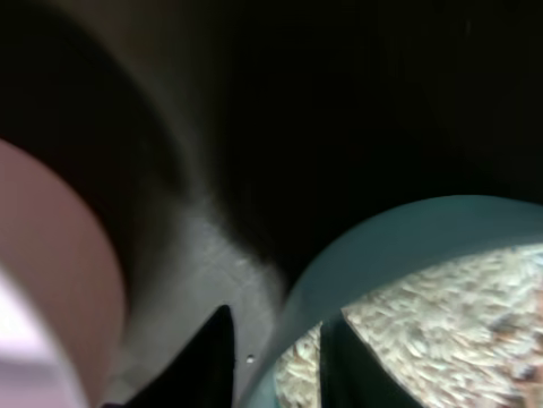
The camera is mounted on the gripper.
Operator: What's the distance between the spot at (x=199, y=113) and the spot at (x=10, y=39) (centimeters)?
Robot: Around 5.4 cm, point to point.
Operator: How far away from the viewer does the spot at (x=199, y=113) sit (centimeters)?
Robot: 10.2 cm or so.
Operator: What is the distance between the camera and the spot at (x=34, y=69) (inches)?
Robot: About 4.0 in from the camera.
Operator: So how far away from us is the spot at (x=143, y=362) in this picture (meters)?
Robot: 0.137 m or so.
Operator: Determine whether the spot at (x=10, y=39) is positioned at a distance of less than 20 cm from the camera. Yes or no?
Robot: Yes.
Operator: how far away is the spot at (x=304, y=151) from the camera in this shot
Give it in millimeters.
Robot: Depth: 104 mm.
